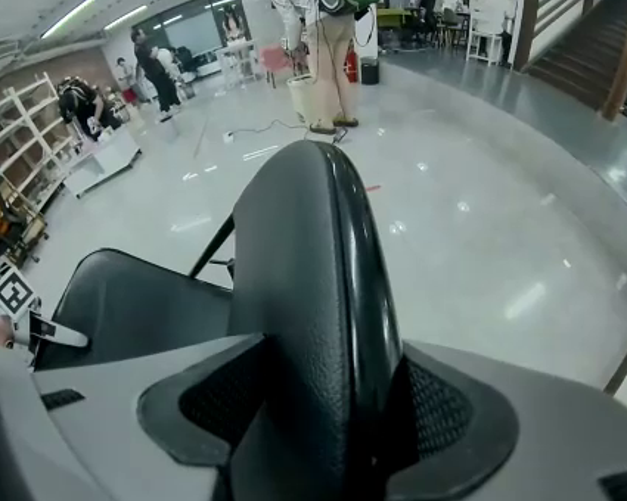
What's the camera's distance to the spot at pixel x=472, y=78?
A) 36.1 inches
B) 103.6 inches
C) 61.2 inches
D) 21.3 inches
C) 61.2 inches
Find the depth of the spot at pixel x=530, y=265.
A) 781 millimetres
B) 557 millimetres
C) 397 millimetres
A) 781 millimetres
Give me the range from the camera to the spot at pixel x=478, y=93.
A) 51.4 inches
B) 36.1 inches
A) 51.4 inches
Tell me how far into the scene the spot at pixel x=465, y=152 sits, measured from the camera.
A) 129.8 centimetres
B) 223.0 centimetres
A) 129.8 centimetres
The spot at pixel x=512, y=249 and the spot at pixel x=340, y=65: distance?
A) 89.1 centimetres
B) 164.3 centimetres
B) 164.3 centimetres
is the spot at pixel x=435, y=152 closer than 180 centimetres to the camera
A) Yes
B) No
A) Yes
